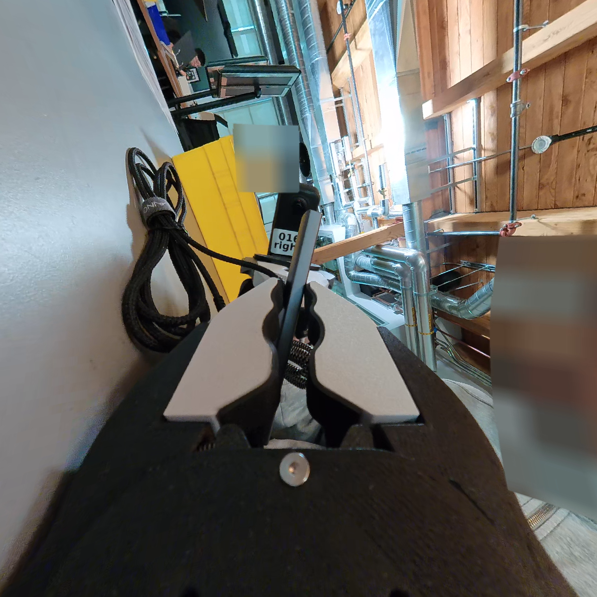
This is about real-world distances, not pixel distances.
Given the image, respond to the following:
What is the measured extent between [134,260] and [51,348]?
3.08 inches

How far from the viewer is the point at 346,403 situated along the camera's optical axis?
0.218 feet

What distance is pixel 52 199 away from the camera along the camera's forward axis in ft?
0.282

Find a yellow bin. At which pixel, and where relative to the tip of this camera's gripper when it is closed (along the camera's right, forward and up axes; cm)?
(216, 219), offset (-13.3, 26.7, 12.0)

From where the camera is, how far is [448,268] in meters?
3.532

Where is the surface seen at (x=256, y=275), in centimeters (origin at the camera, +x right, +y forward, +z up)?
(-3.2, 19.2, 1.8)

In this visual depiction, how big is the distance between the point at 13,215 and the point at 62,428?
0.192 ft

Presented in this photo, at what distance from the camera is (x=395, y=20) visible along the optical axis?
216.4cm

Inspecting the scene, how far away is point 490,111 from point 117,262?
3.549 metres

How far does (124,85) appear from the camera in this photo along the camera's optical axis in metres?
0.246

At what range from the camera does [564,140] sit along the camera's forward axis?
78.92 inches

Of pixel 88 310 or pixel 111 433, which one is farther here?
pixel 88 310

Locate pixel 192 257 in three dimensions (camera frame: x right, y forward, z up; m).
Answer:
(-0.062, 0.147, 0.024)

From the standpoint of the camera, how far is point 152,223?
0.509ft

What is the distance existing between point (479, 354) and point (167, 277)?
3.905 meters

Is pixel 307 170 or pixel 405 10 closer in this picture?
pixel 405 10

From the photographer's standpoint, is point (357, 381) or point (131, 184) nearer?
point (357, 381)

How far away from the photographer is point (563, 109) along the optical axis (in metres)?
1.951
